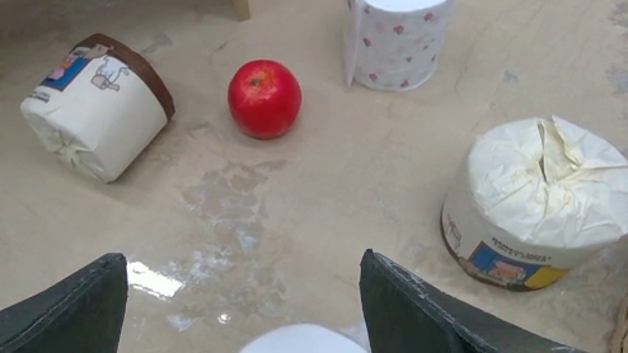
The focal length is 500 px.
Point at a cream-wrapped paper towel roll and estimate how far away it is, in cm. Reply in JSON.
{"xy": [546, 194], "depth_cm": 34.9}
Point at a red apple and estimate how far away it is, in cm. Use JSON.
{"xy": [263, 90], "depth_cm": 49.4}
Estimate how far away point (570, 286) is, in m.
0.437
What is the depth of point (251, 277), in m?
0.479
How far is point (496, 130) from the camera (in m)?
0.395
